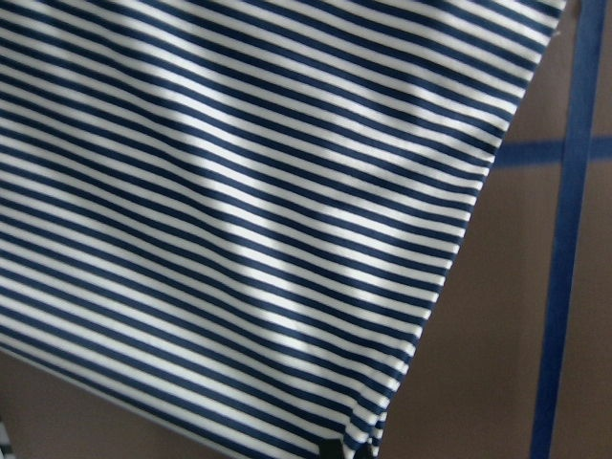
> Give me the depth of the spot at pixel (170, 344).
7.2 inches
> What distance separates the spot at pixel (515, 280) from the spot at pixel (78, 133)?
7.7 inches
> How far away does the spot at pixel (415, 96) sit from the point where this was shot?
6.9 inches
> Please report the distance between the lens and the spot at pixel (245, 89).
7.0 inches
